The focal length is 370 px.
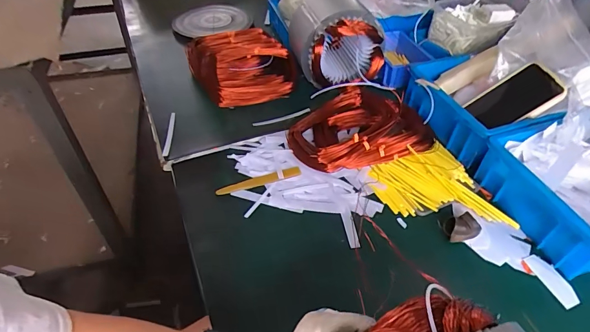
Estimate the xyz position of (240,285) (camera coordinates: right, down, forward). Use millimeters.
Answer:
(-69, 152, 472)

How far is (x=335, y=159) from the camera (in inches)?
22.33

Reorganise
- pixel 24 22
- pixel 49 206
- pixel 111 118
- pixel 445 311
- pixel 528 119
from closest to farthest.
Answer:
1. pixel 445 311
2. pixel 528 119
3. pixel 24 22
4. pixel 49 206
5. pixel 111 118

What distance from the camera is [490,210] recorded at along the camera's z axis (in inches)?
21.28

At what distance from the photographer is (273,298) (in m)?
0.468

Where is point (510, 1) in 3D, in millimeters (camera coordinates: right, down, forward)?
(463, -353, 797)

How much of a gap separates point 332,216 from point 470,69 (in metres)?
0.388

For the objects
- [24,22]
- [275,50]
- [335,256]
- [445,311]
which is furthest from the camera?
[24,22]

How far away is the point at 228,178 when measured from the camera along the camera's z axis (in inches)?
22.45

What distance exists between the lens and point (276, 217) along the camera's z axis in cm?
52.5

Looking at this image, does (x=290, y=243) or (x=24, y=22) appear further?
(x=24, y=22)

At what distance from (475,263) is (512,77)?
314 mm

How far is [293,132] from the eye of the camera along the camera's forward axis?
0.608m

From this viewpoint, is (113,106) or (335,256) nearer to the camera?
(335,256)

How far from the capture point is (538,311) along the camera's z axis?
437mm

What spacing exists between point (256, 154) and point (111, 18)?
2059 mm

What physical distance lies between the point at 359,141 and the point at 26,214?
1.480 metres

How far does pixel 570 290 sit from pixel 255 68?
614 mm

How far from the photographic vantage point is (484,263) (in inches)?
19.01

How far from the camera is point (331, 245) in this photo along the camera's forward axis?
1.625 ft

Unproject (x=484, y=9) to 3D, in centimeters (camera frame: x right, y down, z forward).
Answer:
(38.5, -31.8, 75.3)

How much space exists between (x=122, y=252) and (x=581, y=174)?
4.289 feet

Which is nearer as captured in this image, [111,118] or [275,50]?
[275,50]
